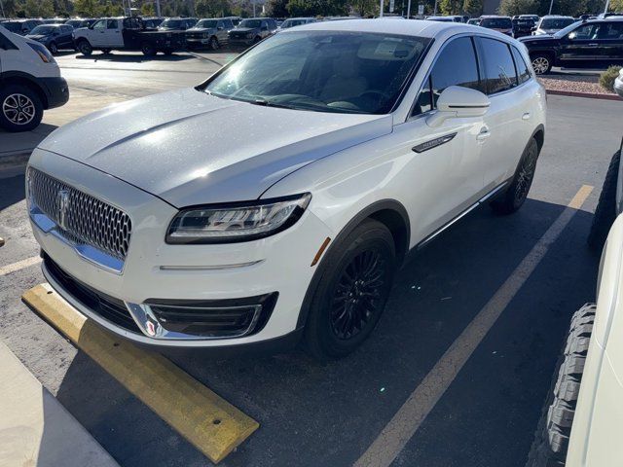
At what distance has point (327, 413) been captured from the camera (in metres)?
2.53

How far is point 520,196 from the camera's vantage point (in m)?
5.14

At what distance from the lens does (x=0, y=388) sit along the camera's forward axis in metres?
2.58

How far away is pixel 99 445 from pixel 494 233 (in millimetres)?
3846

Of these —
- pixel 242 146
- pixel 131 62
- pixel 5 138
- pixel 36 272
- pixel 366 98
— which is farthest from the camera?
pixel 131 62

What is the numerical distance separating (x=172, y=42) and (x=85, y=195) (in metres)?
25.3

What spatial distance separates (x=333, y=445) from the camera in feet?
7.68

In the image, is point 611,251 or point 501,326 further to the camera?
point 501,326

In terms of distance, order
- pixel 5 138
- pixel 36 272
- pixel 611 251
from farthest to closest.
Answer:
pixel 5 138 > pixel 36 272 > pixel 611 251

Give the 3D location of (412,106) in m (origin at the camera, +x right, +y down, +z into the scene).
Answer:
(0.61, -0.77, 2.94)

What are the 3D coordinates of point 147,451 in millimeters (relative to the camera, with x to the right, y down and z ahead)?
(-768, 1023, 2281)

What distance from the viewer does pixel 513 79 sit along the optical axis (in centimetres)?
449

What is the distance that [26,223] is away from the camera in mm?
4641

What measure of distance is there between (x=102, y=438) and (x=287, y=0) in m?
50.2

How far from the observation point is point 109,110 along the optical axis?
3189 mm

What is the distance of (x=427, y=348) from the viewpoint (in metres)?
3.05

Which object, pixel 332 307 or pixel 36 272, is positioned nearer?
pixel 332 307

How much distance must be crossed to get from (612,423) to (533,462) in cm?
68

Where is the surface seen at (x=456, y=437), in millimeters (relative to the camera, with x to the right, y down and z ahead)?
(713, 1006, 2404)

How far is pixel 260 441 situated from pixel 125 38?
27.1 meters

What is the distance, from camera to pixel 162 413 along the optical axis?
248 centimetres

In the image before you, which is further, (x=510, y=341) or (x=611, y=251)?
(x=510, y=341)

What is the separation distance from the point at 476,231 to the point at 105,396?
142 inches
